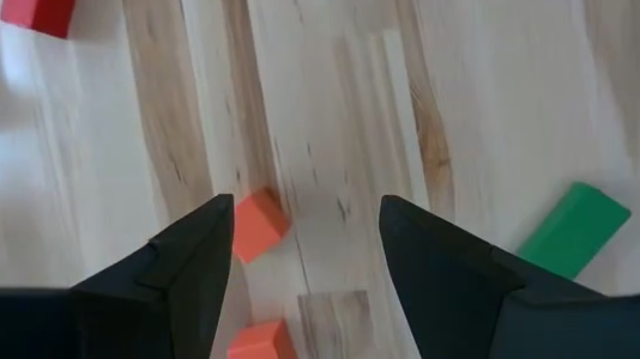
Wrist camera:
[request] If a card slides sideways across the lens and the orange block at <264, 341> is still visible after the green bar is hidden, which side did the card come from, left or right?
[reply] right
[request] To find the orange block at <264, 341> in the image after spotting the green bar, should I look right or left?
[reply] left
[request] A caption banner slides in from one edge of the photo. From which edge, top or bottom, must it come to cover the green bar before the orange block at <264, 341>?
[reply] top
